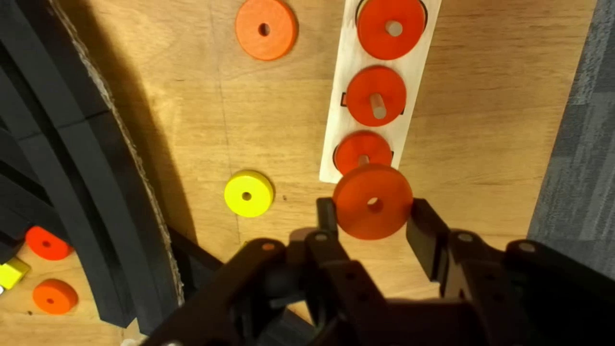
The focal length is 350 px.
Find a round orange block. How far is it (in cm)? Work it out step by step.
Position in the image: (370, 225)
Edges: (334, 202), (412, 202)
Apparent size = 412 - 334 = 78 px
Real size ≈ 3.6 cm
Depth = focal length · real size / apparent size = 350 · 3.6 / 78 = 16.2 cm
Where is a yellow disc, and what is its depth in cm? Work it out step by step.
Position in the image: (249, 193)
Edges: (224, 193), (273, 193)
Apparent size = 273 - 224 = 49 px
Real size ≈ 3.8 cm
Depth = focal length · real size / apparent size = 350 · 3.8 / 49 = 27.1 cm
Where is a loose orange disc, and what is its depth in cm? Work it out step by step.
Position in the image: (265, 30)
Edges: (235, 30), (297, 30)
Apparent size = 297 - 235 = 62 px
Real size ≈ 3.8 cm
Depth = focal length · real size / apparent size = 350 · 3.8 / 62 = 21.5 cm
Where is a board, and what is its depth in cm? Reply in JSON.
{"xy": [331, 161], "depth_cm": 26.0}
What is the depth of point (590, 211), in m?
1.180
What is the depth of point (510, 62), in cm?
22.3
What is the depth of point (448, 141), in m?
0.248
